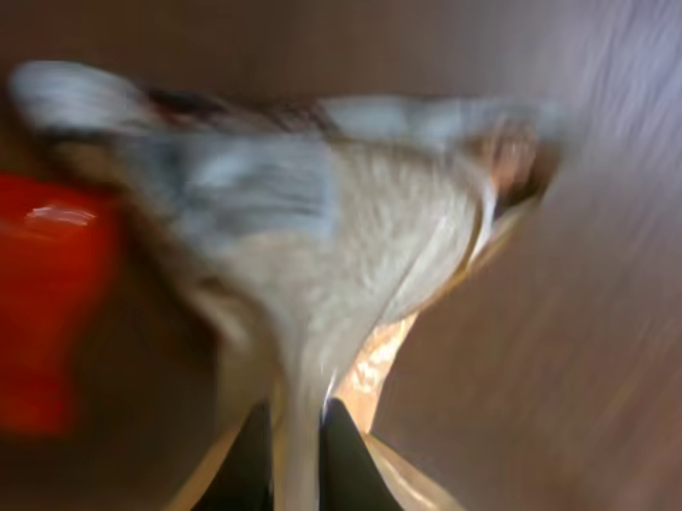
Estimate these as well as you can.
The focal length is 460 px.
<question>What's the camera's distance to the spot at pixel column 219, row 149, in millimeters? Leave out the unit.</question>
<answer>142</answer>
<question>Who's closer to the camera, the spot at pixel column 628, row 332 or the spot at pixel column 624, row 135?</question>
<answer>spot at pixel column 624, row 135</answer>
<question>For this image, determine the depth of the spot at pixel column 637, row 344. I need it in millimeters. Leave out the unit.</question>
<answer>203</answer>
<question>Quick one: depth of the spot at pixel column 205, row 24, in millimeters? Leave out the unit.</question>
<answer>134</answer>
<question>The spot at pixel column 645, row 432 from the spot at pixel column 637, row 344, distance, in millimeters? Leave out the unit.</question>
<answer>51</answer>
